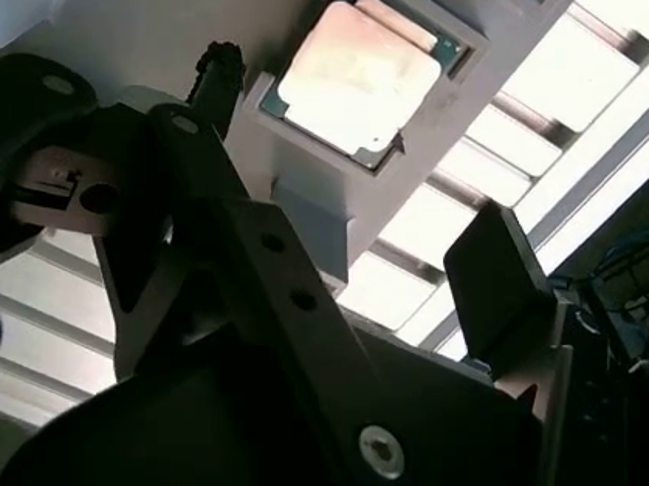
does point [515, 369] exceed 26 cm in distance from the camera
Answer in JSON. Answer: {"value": false}
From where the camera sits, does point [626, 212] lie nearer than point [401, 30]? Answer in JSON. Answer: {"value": false}
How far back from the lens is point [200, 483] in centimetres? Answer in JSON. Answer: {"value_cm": 6.4}
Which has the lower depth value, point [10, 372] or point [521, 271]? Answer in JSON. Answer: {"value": "point [521, 271]"}
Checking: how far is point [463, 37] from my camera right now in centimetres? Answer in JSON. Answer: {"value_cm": 18.9}
